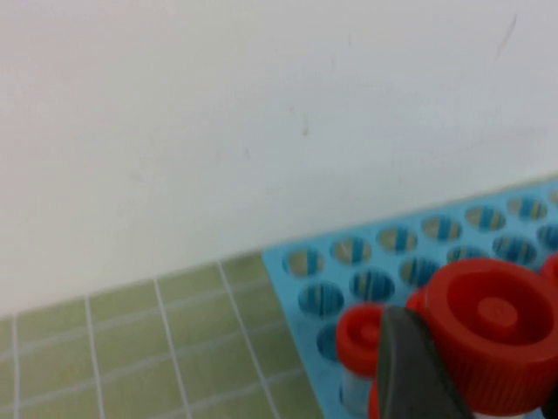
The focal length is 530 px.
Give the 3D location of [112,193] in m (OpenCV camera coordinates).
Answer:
(-0.109, -0.014, 0.346)

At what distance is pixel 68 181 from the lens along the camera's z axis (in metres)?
0.33

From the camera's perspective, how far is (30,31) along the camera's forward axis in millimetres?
274

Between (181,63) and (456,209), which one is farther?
(456,209)

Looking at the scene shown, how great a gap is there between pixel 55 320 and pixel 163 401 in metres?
0.11

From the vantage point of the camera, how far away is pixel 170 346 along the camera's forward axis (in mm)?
359

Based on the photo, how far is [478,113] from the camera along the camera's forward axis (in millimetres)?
393

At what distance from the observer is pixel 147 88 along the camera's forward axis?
308mm

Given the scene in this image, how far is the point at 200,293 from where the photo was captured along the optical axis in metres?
0.39

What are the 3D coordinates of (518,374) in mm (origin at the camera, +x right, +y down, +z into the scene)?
(44, 29, 99)

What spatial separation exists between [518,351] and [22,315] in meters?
0.37

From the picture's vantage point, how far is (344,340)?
22.7cm

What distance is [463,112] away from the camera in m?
0.39

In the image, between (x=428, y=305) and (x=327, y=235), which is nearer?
(x=428, y=305)

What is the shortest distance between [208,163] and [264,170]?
0.04m

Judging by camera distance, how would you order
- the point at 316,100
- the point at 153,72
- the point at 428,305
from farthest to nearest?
the point at 316,100 → the point at 153,72 → the point at 428,305
